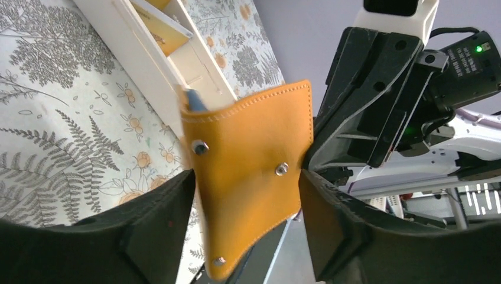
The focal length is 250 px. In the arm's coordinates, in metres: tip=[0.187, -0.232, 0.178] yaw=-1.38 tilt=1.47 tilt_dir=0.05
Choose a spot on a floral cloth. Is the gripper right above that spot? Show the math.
Floral cloth: at (91, 151)
Spot straight below the gripper: (248, 176)
Offset right in the image ≈ -0.023 m
Offset up in the image ≈ 0.057 m
Image right, in the arm's axes = (cos(yaw), sin(yaw)) = (cos(-1.38), sin(-1.38)) = (0.190, -0.982)
Image up, in the arm's axes = (-sin(yaw), cos(yaw)) = (0.982, 0.190)
Move = offset right * image right + offset up * image up = -0.023 * (0.190, -0.982) + 0.057 * (0.982, 0.190) = (0.052, 0.033) m
Target = tip + move = (0.187, -0.232) + (0.052, 0.033) = (0.239, -0.199) m
Length of the move = sqrt(0.052^2 + 0.033^2) = 0.062 m
Lined up (within 0.02 m)? 0.062 >= 0.02, so no
